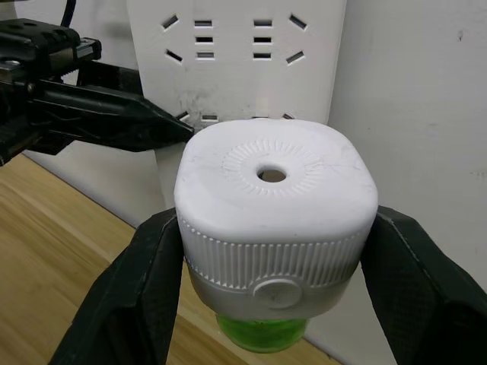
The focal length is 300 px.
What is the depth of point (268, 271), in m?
0.075
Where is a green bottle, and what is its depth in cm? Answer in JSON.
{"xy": [259, 334], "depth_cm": 10.3}
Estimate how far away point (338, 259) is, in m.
0.077
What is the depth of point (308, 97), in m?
0.131
